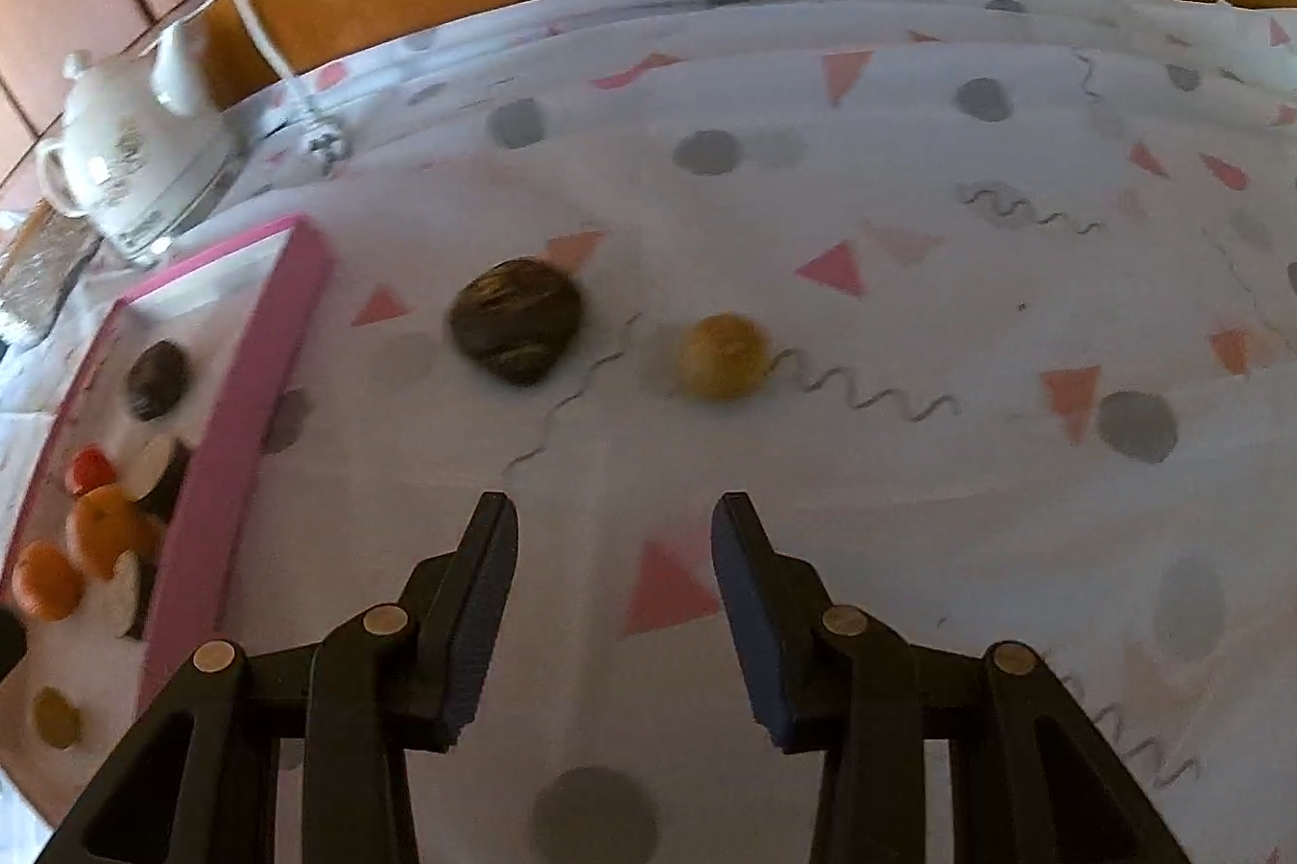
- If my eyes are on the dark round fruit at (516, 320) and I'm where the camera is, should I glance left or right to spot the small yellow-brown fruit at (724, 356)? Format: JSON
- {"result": "right"}
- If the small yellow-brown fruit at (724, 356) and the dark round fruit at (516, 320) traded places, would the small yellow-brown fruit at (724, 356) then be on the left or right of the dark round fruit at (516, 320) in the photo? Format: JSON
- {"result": "left"}
